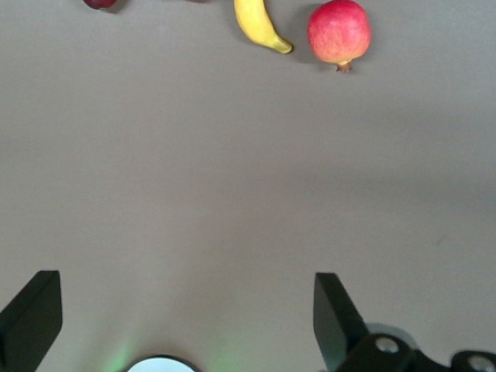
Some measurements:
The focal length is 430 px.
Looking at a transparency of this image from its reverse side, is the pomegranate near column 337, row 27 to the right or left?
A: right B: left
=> B
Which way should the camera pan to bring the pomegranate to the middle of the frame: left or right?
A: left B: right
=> B
